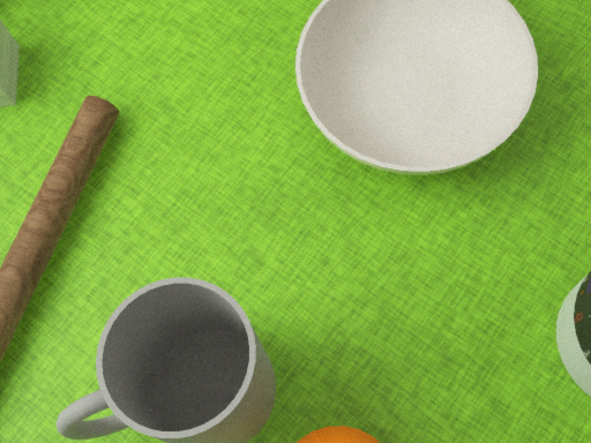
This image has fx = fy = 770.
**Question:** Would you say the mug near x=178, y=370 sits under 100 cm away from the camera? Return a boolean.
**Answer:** True

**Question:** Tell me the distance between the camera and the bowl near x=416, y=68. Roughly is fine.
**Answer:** 53 cm or so.

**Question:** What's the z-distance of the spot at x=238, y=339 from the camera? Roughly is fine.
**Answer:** It's 47 cm away.

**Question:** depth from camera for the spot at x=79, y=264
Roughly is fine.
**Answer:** I'd estimate 50 cm.

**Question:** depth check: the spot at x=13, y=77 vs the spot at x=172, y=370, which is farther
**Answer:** I think the spot at x=13, y=77.

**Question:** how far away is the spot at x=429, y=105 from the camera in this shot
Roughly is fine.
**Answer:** The depth is 52 cm.

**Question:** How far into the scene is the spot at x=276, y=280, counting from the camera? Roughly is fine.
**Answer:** About 49 cm from the camera.

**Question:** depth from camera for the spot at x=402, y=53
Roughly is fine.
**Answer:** About 54 cm.

